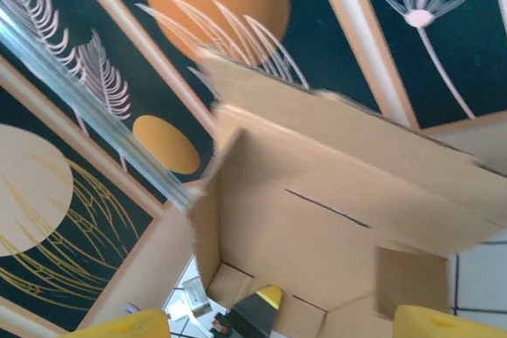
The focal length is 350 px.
In this image, the depth of the box near (x=329, y=204) is roughly 21 cm.
In this image, the box near (x=329, y=204) sits on the gripper's right.
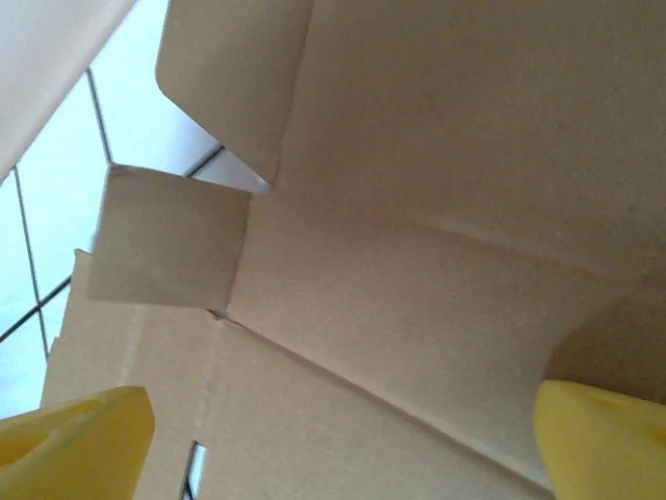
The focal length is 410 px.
In this image, the depth of the cardboard near (x=461, y=156) is roughly 11 cm.
In this image, the cardboard near (x=461, y=156) sits on the gripper's right.
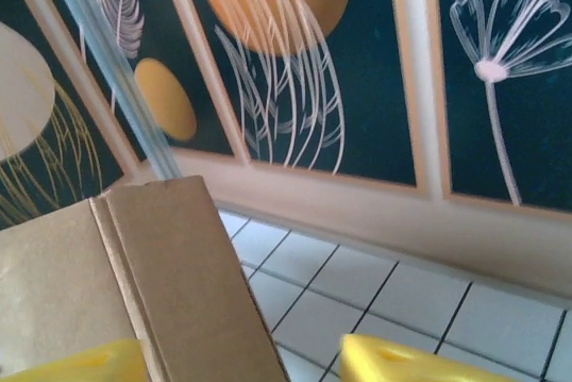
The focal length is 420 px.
In this image, the depth of the cardboard near (x=134, y=262) is roughly 16 cm.
In this image, the cardboard near (x=134, y=262) sits on the gripper's left.
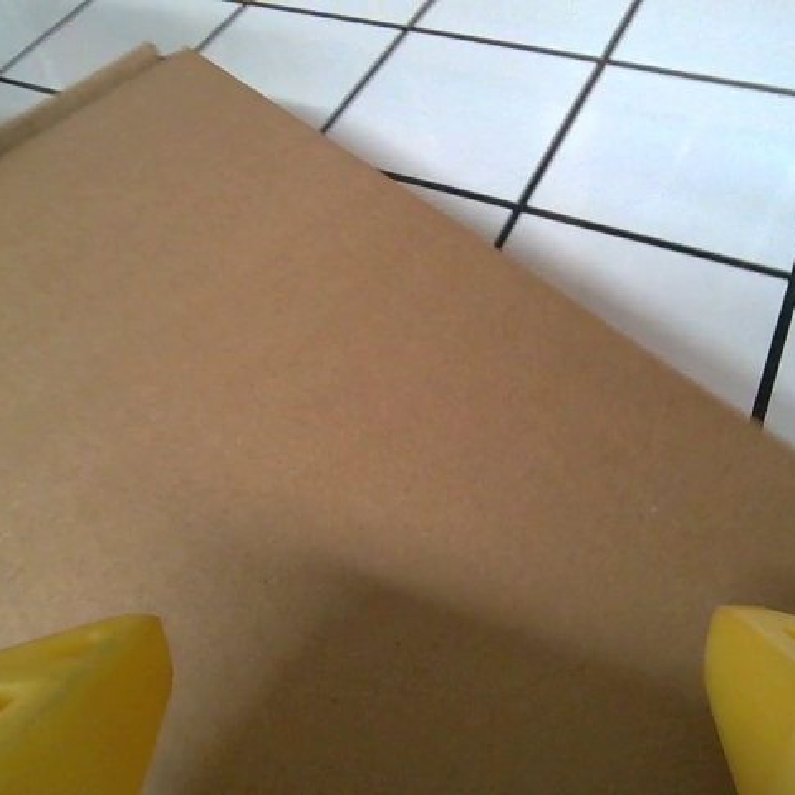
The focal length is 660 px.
In this image, the depth of the cardboard near (x=219, y=388) is roughly 16 cm.
In this image, the cardboard near (x=219, y=388) sits on the gripper's left.
